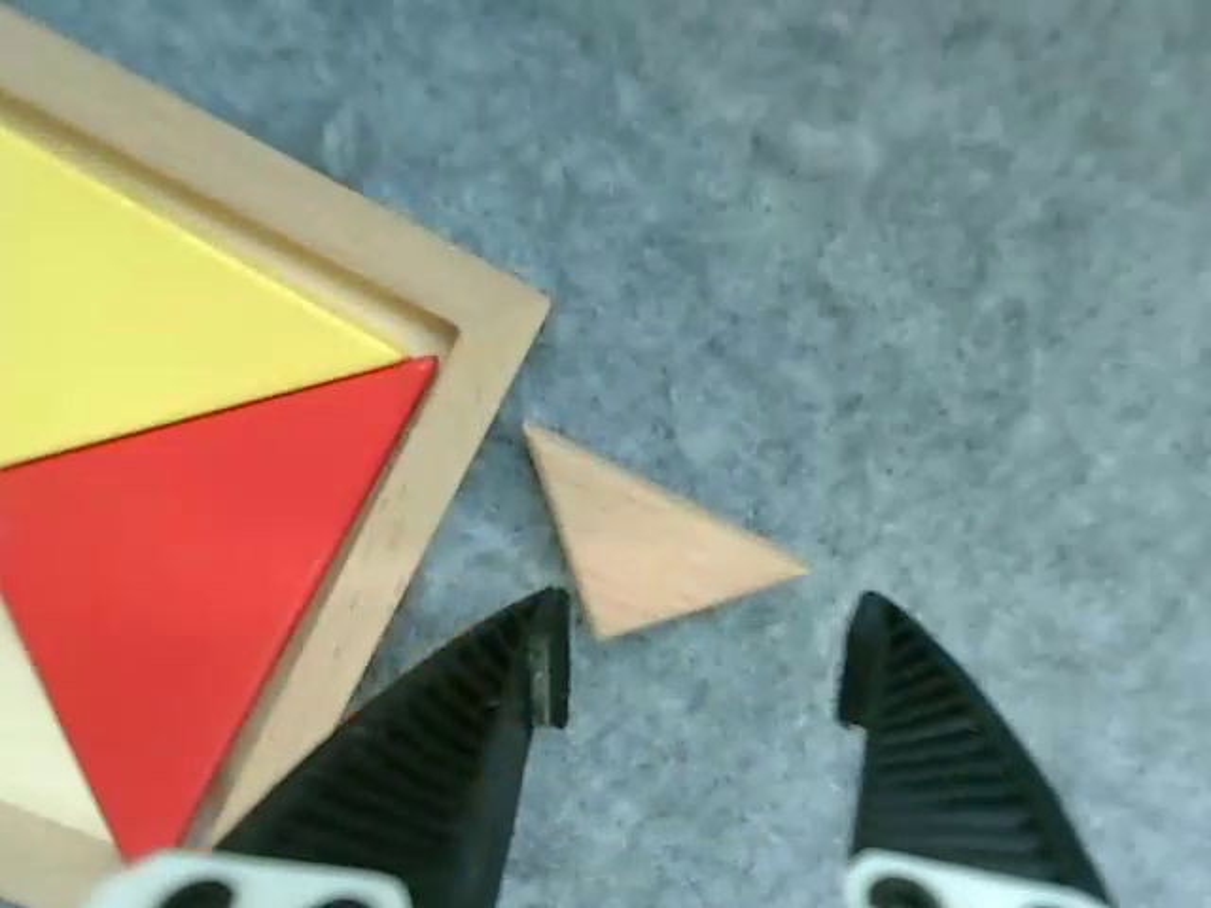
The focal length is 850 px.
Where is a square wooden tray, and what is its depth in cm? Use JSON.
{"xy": [481, 371], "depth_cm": 12.0}
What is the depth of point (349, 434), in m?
0.120
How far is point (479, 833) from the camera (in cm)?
8.7
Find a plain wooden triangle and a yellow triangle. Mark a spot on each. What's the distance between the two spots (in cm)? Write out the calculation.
Plain wooden triangle: at (642, 540), depth: about 12.5 cm
Yellow triangle: at (152, 324), depth: about 11.7 cm
Difference in the image plane: about 7.4 cm
Depth difference = 12.5 - 11.7 = 0.8 cm
Total distance = sqrt(difference in the image plane^2 + depth difference^2) = sqrt(7.4^2 + 0.8^2) = 7.4 cm
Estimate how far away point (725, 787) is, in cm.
14.3
